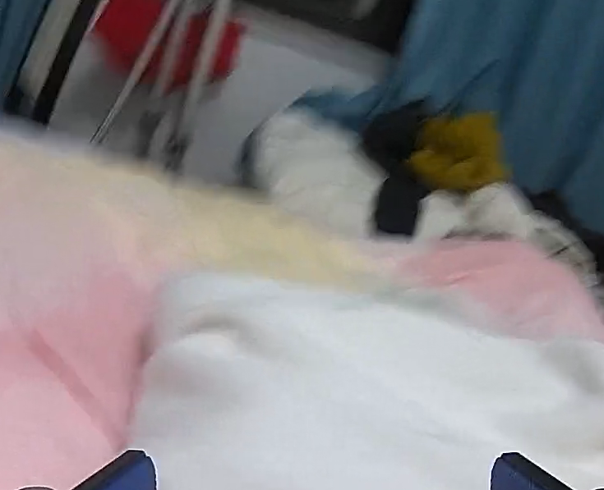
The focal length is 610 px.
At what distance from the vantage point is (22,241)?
419 mm

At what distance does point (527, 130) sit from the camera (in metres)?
1.74

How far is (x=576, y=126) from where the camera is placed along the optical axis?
5.733ft

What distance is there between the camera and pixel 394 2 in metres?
1.79

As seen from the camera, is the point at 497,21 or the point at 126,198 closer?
the point at 126,198

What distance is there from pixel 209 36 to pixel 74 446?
4.054 ft

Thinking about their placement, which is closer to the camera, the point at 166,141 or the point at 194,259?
the point at 194,259

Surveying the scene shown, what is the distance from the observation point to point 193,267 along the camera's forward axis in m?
0.54

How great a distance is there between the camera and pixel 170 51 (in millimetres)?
1460

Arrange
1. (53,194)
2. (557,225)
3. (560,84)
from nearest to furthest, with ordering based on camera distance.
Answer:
(53,194) < (557,225) < (560,84)

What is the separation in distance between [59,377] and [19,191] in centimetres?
21.5

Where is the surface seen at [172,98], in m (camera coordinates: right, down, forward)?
(-0.343, -0.390, 1.566)

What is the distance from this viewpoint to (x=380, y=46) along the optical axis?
181.3 cm

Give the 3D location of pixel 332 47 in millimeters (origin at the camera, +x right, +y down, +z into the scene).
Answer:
(82, -565, 1681)

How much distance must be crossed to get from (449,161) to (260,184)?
16.92 inches

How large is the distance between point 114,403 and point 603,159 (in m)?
1.82

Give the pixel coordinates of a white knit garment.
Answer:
(361, 399)

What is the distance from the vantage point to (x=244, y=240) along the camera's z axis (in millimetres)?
633
